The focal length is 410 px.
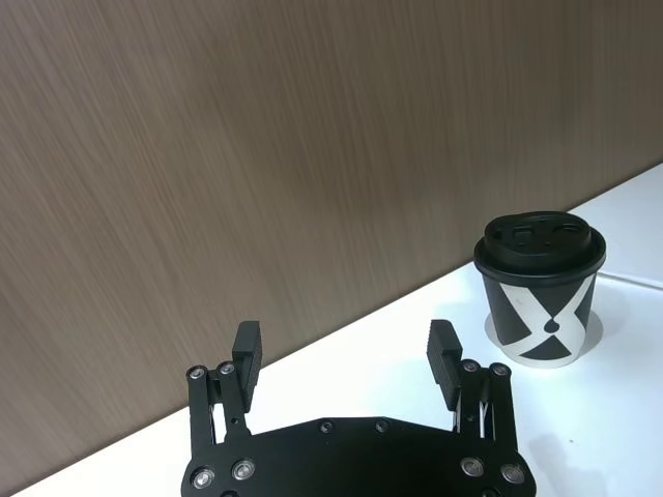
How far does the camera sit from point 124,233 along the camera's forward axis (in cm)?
33.2

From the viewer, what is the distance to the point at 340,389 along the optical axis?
36.7 centimetres

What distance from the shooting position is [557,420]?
28.2 centimetres

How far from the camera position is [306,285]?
1.369 ft

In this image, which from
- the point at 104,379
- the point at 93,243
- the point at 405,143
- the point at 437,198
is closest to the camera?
the point at 93,243

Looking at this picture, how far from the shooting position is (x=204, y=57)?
1.046 ft

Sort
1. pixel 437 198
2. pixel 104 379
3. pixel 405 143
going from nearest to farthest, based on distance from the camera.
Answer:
pixel 104 379 < pixel 405 143 < pixel 437 198

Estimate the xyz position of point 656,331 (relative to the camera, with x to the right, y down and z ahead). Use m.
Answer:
(0.264, 0.066, 0.327)

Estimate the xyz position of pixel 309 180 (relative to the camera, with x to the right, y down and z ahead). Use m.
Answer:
(-0.020, -0.066, 0.386)

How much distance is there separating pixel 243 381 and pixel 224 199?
230mm

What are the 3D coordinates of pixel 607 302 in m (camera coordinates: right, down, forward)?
(0.255, 0.048, 0.372)

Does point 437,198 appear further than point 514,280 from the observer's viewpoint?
Yes

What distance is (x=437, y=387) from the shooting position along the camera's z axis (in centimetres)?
33.9

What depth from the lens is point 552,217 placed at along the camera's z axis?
311 mm

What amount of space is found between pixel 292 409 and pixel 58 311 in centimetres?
21.2

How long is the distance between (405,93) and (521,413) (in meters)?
0.301

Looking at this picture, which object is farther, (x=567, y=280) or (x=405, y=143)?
(x=405, y=143)

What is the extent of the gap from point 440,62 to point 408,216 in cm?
16.0

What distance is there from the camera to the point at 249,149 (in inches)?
13.96

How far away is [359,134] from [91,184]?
0.775 ft

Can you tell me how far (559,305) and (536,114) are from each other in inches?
11.51

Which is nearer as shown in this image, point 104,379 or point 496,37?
point 104,379

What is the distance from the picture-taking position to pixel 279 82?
348 mm
